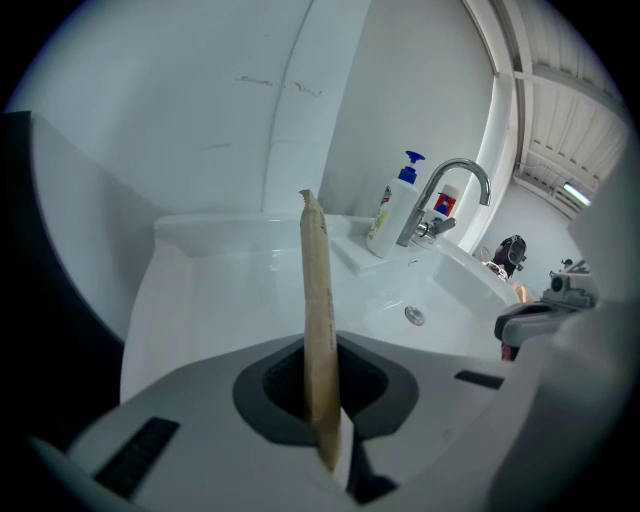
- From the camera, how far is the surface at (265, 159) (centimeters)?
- Depth: 18.2cm.
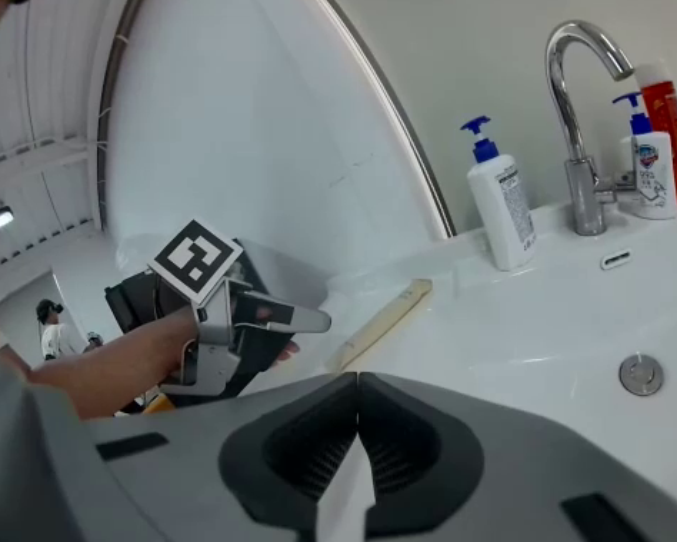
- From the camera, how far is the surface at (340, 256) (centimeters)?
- Depth: 49.5cm.
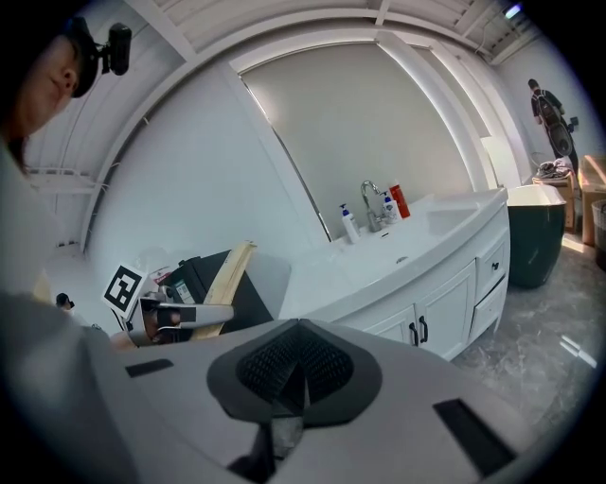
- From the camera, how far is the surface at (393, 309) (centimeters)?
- Depth: 33.6cm.
